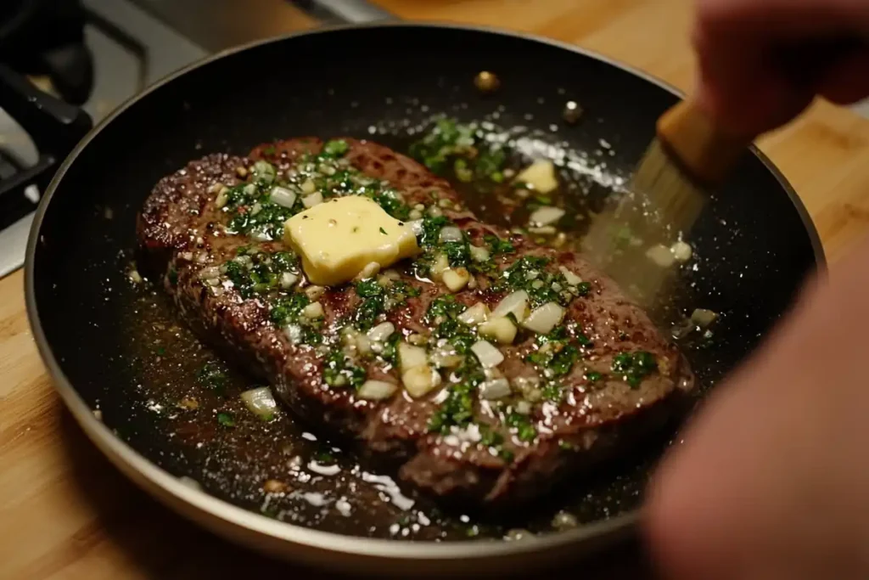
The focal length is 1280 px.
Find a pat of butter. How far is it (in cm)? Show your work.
Location: (348, 239)
Opposite edges: (285, 241), (415, 238)
Apparent size = √((415 − 285)² + (241 − 238)²) = 130 px
Physical size ≈ 4.8 cm
Distance = focal length × physical size ÷ apparent size = 1280 × 4.8 ÷ 130 = 47.3 cm
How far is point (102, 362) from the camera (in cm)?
47.7
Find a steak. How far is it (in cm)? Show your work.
Location: (411, 303)
Opposite edges: (146, 204), (650, 434)
Apparent size = √((650 − 146)² + (434 − 204)²) = 554 px
Physical size ≈ 20.0 cm
Distance = focal length × physical size ÷ apparent size = 1280 × 20.0 ÷ 554 = 46.2 cm
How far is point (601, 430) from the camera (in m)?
0.438
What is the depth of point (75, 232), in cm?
50.3
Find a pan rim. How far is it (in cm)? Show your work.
Location: (298, 532)
Opposite edges: (79, 423), (815, 240)
Apparent size = √((815 − 79)² + (423 − 240)²) = 758 px
Physical size ≈ 23.4 cm
Distance = focal length × physical size ÷ apparent size = 1280 × 23.4 ÷ 758 = 39.5 cm
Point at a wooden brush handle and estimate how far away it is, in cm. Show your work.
Location: (699, 143)
Opposite edges: (662, 115), (731, 167)
Apparent size = √((731 − 662)² + (167 − 115)²) = 86 px
Physical size ≈ 3.1 cm
Distance = focal length × physical size ÷ apparent size = 1280 × 3.1 ÷ 86 = 46.1 cm
